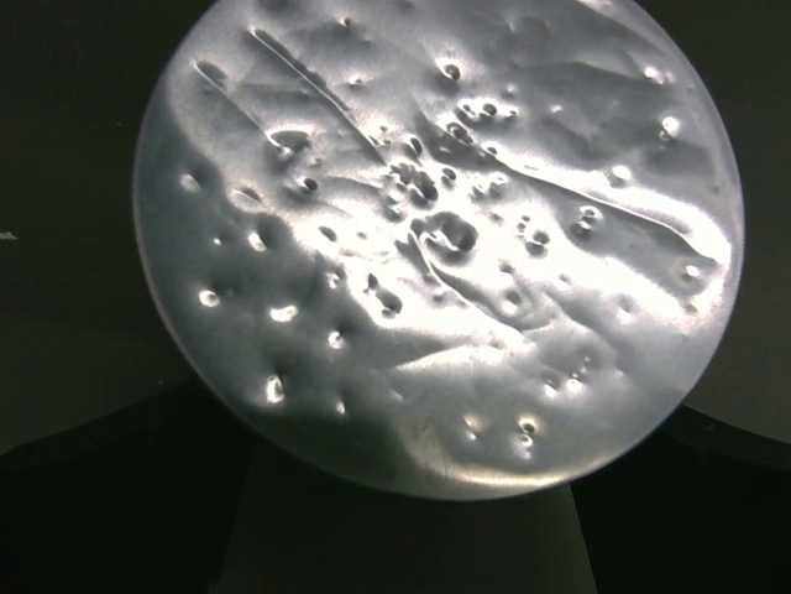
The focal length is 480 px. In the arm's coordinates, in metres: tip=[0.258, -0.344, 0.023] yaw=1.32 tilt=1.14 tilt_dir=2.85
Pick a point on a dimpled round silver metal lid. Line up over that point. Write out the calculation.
Dimpled round silver metal lid: at (440, 228)
Going straight down, the gripper lands at: (404, 359)
Error right in the image ≈ -0.002 m
Error up in the image ≈ 0.004 m
Image right, in the arm's axes = (cos(yaw), sin(yaw)) = (cos(1.32), sin(1.32)) = (0.248, 0.969)
Image up, in the arm's axes = (-sin(yaw), cos(yaw)) = (-0.969, 0.248)
Move = error right × image right + error up × image up = -0.002 × (0.248, 0.969) + 0.004 × (-0.969, 0.248) = (-0.004, -0.001) m
Goal = tip + move = (0.258, -0.344) + (-0.004, -0.001) = (0.254, -0.345) m
Length of the move = √((-0.004)² + (-0.001)²) = 0.004 m
Lined up already (within 0.02 m)? 0.004 < 0.02, so yes
